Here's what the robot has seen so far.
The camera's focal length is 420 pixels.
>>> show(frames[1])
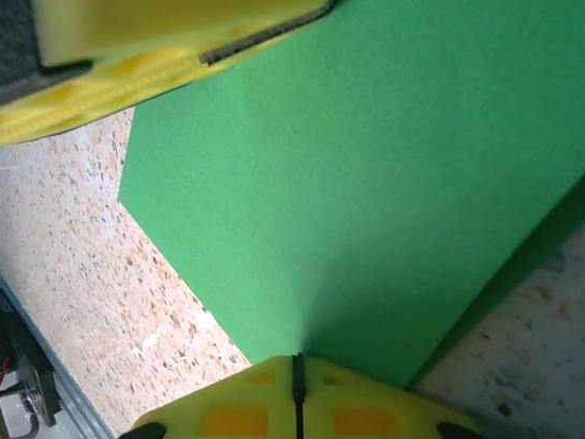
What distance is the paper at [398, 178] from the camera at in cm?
6.3
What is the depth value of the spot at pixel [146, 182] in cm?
12.3
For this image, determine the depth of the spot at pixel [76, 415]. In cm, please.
28.7
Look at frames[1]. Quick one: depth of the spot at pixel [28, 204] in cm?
22.8
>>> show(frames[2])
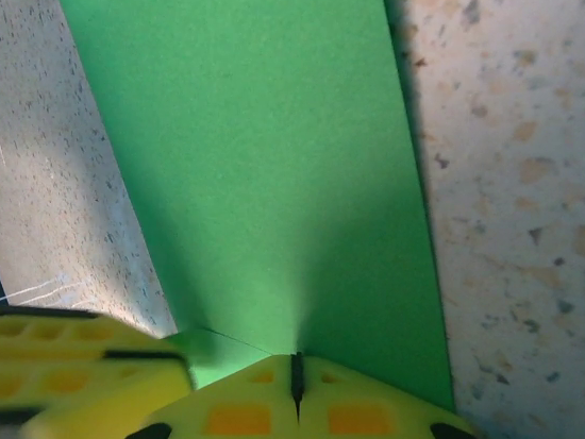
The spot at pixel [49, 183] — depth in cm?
21.8
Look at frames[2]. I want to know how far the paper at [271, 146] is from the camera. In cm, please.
7.9
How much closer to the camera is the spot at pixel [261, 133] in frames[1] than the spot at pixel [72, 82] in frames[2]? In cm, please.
7.0
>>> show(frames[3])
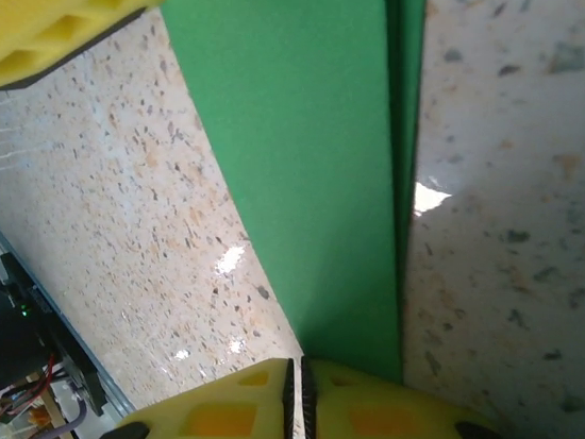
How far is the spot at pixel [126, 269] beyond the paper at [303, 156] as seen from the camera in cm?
10.0
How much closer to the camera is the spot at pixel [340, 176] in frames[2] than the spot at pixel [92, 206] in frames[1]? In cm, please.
9.1
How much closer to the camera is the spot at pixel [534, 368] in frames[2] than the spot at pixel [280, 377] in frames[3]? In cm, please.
2.3
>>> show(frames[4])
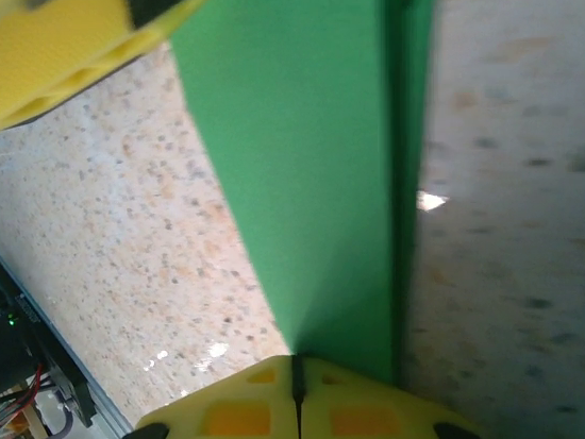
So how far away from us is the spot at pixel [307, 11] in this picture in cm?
5.8
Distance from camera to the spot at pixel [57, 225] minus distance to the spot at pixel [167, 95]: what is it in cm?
11.2
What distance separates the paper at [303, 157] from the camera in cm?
7.0
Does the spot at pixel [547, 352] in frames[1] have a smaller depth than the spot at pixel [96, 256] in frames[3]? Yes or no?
yes
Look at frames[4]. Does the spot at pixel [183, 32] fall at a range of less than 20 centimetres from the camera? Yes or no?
yes
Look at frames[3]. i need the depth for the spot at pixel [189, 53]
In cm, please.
7.7
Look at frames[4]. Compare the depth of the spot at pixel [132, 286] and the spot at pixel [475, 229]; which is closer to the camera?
spot at pixel [475, 229]
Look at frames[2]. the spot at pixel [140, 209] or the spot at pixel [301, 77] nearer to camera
spot at pixel [301, 77]
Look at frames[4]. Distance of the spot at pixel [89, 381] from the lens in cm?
31.8
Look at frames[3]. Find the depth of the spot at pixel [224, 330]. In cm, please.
12.1
